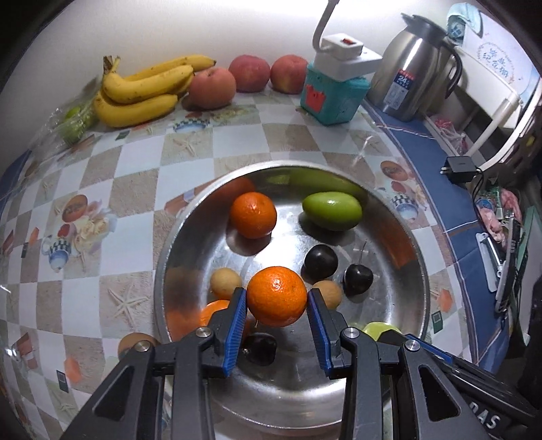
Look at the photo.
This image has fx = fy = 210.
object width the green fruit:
37 millimeters
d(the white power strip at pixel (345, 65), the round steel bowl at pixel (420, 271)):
249 millimeters
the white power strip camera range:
177 millimeters
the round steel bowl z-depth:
165 millimeters
